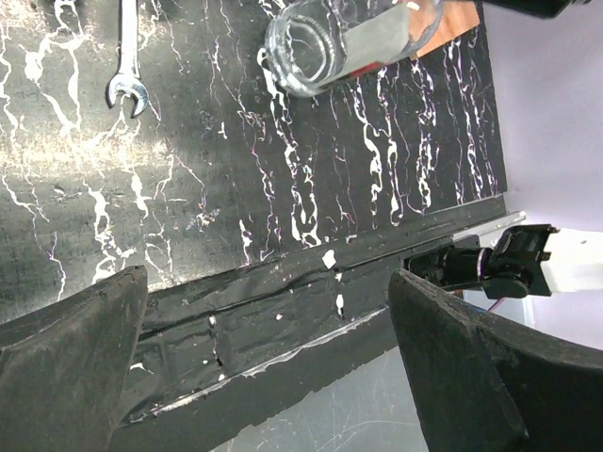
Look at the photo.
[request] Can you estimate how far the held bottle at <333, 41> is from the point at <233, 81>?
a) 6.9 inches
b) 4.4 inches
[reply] b
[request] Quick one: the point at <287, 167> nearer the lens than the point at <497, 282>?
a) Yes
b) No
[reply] a
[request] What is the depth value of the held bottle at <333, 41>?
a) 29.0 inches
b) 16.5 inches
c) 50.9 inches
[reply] b
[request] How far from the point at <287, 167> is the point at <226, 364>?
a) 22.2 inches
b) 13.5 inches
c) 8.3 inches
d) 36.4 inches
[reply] c
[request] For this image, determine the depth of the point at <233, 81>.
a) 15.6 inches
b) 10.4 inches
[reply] a
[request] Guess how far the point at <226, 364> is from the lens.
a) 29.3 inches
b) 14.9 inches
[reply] b
